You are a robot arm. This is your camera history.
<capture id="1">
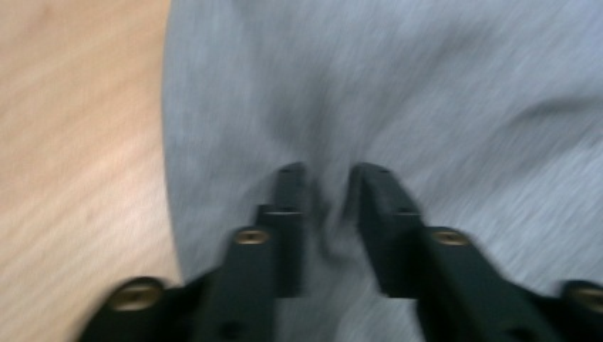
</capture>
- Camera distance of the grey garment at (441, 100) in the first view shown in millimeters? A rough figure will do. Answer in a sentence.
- I'd say 128 mm.
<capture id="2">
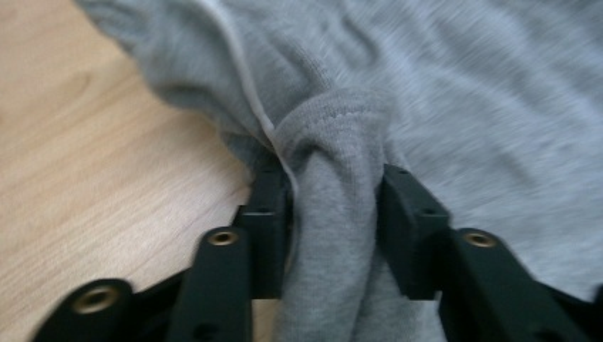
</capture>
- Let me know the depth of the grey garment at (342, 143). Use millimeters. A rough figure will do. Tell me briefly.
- About 88 mm from the camera.
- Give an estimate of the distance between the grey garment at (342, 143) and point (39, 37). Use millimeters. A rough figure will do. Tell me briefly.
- Straight line: 178 mm.
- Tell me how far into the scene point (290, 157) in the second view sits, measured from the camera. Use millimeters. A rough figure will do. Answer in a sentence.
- The camera is 95 mm from point (290, 157) in the second view.
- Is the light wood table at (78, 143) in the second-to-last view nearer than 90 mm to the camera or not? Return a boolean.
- false
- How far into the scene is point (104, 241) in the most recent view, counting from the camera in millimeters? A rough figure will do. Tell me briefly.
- About 122 mm from the camera.
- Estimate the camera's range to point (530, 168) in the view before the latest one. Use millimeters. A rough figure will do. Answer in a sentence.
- It's 114 mm away.
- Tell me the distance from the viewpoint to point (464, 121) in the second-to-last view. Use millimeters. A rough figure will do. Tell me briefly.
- Roughly 124 mm.
